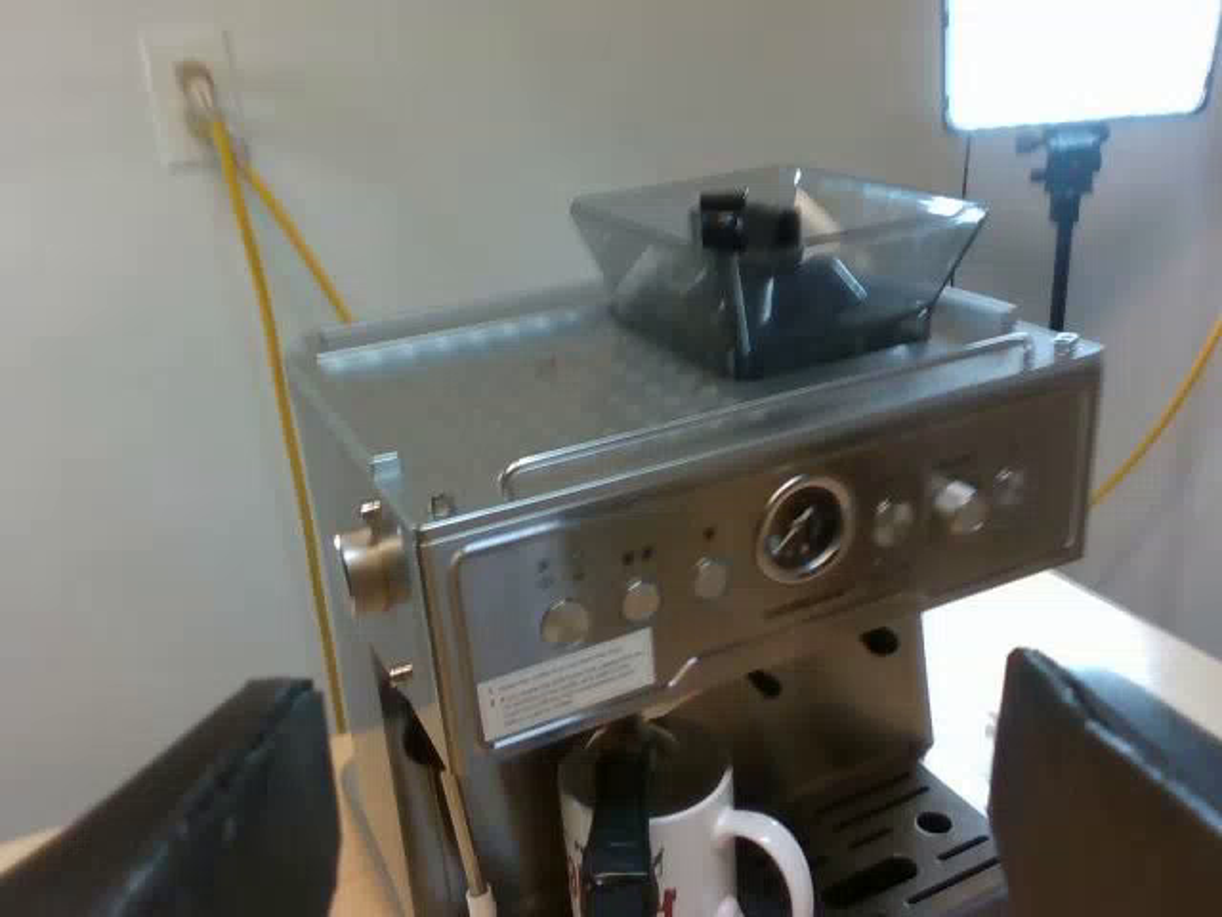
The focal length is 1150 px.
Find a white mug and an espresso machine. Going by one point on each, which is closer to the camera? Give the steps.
White mug: pixel (694, 835), depth ~ 50.9 cm
Espresso machine: pixel (604, 507), depth ~ 40.6 cm
Comparison: 40.6 < 50.9
Closer to the camera: espresso machine
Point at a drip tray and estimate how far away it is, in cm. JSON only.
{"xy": [898, 845], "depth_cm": 61.0}
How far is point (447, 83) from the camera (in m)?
1.12
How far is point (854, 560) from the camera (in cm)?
47.0
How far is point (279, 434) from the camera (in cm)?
119.1
